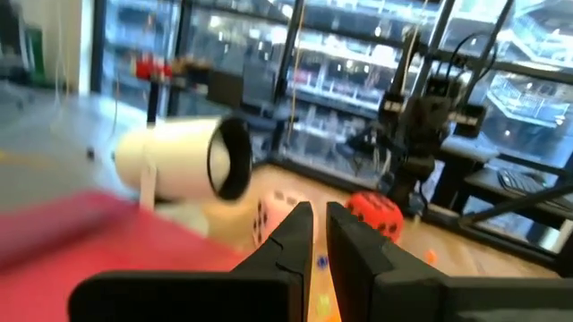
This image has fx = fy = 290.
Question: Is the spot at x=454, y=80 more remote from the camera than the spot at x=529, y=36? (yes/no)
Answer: No

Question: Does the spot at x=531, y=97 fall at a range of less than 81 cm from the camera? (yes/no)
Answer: No

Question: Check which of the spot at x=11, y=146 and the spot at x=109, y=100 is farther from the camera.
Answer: The spot at x=109, y=100

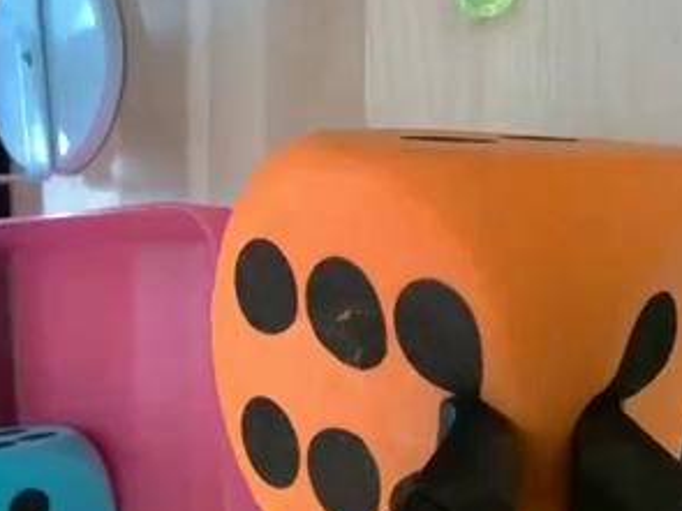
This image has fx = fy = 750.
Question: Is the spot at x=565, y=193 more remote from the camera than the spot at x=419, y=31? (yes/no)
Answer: No

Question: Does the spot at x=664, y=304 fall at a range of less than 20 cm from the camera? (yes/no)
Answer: Yes

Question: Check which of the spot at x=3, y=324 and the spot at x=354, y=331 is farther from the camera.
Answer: The spot at x=3, y=324

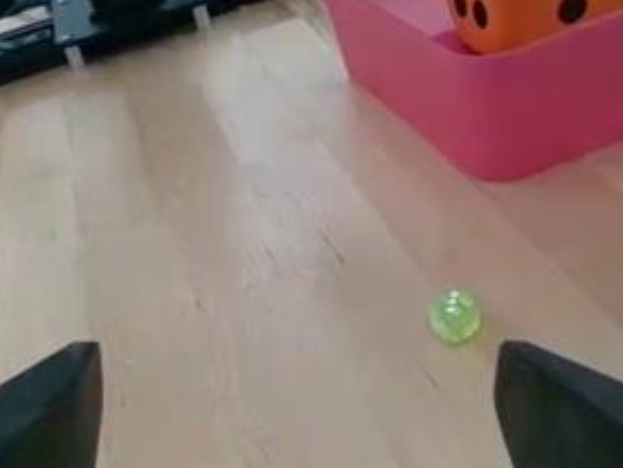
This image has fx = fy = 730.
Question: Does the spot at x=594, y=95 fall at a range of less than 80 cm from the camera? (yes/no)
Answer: Yes

